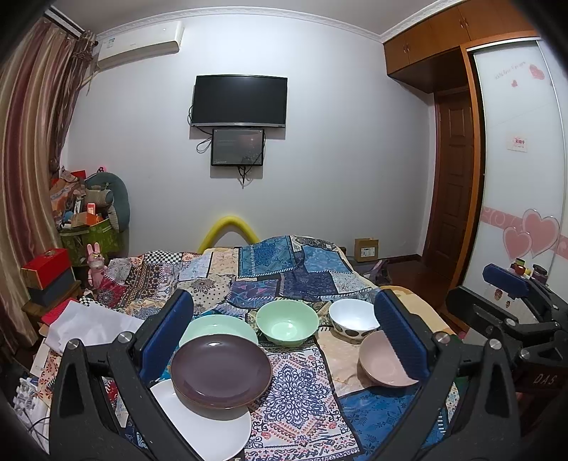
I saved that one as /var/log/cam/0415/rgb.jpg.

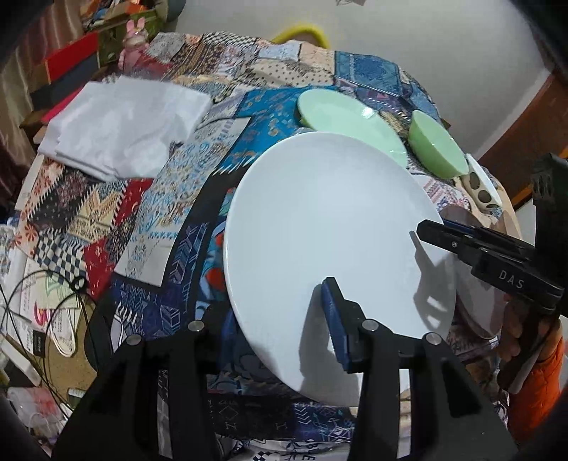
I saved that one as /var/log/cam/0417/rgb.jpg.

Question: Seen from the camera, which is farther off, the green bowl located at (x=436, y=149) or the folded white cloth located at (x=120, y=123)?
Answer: folded white cloth

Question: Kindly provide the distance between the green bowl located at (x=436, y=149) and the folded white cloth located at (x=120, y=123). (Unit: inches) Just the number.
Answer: 23.9

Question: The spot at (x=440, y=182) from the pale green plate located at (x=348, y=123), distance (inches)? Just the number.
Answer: 6.6

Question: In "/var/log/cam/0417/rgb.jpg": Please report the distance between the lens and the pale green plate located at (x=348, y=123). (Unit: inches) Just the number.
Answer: 11.5

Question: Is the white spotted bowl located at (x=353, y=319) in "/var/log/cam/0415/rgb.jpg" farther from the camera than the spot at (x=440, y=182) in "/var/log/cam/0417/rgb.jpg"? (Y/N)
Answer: Y

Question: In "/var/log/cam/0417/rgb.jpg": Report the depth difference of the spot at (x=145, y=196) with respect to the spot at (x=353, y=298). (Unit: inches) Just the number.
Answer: 4.4

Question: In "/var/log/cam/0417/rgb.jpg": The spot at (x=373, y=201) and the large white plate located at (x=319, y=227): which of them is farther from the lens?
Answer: spot at (x=373, y=201)

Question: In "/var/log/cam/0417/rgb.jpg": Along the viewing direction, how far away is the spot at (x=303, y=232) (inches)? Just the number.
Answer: 5.2

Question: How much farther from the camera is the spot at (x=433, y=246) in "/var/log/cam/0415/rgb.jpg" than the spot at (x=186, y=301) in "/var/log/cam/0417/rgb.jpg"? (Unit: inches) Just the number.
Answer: 74.0

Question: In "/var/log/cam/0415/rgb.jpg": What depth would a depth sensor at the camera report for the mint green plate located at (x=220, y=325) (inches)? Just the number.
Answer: 19.5

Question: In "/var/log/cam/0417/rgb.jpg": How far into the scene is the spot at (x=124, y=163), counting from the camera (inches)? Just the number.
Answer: 13.2

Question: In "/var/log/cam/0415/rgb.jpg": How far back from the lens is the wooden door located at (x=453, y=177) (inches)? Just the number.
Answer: 67.2

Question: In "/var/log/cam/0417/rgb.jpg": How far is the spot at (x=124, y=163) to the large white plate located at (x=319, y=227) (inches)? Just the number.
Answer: 16.5

